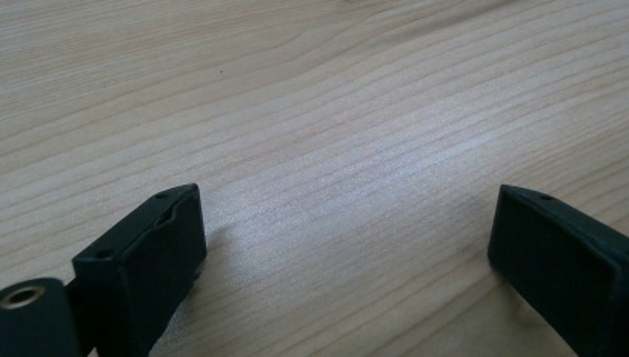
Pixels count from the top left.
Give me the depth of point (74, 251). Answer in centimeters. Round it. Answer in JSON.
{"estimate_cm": 10}
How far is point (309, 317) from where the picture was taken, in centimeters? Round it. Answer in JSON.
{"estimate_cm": 9}
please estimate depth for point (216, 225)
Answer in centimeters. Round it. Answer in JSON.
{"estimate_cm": 10}
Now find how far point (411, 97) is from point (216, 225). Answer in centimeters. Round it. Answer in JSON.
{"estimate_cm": 9}
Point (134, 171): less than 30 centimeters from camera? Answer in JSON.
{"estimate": true}
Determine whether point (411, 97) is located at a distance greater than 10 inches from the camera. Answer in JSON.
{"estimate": false}
